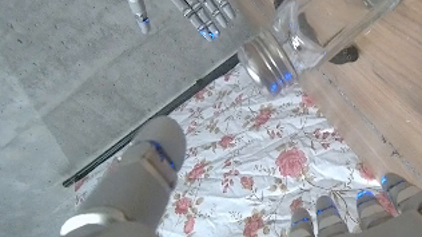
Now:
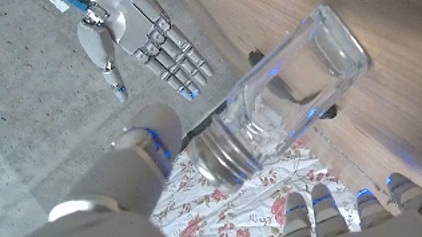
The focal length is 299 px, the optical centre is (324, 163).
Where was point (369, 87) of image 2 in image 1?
[396, 24]
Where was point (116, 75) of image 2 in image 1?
[141, 5]
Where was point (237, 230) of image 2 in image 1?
[241, 177]
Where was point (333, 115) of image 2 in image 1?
[353, 59]
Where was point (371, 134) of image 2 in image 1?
[389, 77]
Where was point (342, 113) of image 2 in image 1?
[363, 56]
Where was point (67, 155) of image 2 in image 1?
[79, 87]
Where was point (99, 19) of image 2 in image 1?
out of view
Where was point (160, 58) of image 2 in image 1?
out of view
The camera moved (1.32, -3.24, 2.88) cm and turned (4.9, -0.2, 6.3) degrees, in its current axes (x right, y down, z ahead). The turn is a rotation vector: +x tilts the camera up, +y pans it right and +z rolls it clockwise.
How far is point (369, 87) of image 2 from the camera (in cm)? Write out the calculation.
Same point in image 1: (396, 24)
Lens distortion: small, but non-square pixels can throw off triangulation
Depth ~ 18.4 cm
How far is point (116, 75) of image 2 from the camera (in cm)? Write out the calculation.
Same point in image 1: (141, 5)
Lens distortion: small, but non-square pixels can throw off triangulation
Depth ~ 48.6 cm
